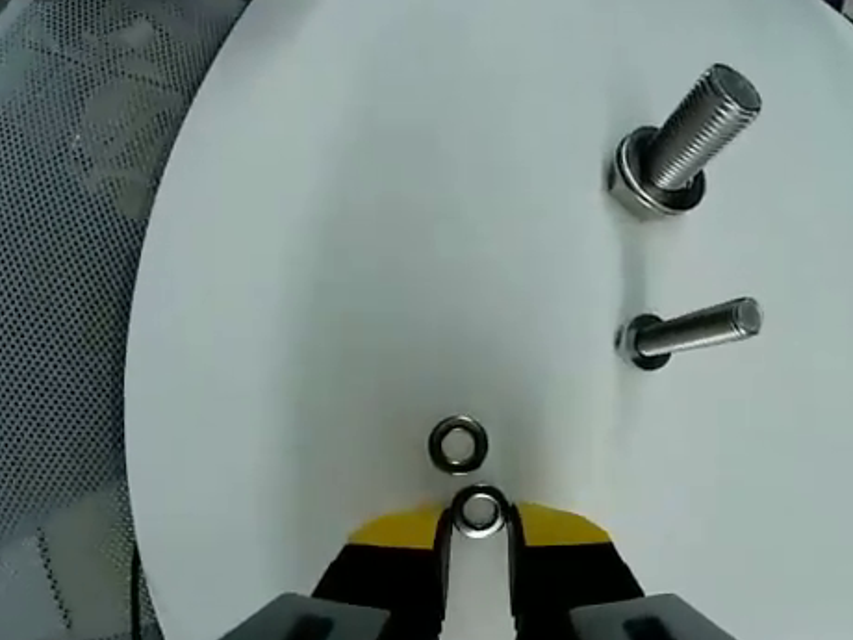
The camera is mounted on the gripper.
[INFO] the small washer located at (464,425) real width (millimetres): 19
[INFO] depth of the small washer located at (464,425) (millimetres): 125
